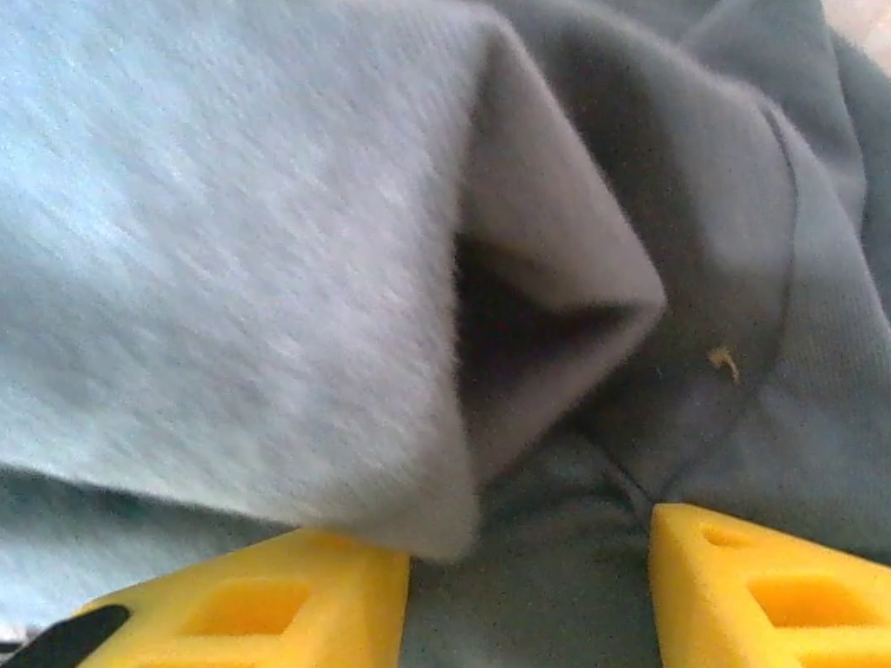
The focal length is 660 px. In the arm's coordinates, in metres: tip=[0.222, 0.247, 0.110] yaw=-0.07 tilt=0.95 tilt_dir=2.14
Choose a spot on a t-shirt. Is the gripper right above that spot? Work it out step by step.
T-shirt: at (727, 197)
Going straight down, the gripper lands at: (557, 533)
Error right in the picture ≈ 0.027 m
Error up in the picture ≈ 0.050 m
Picture right, in the arm's axes = (cos(yaw), sin(yaw)) = (cos(-0.07), sin(-0.07)) = (0.998, -0.070)
Picture up, in the arm's axes = (-sin(yaw), cos(yaw)) = (0.070, 0.998)
Move = error right × picture right + error up × picture up = 0.027 × (0.998, -0.070) + 0.050 × (0.070, 0.998) = (0.030, 0.048) m
Goal = tip + move = (0.222, 0.247) + (0.030, 0.048) = (0.252, 0.295) m
Distance to move = √(0.030² + 0.048²) = 0.057 m
Lined up (within 0.02 m)? 0.057 ≥ 0.02, so no
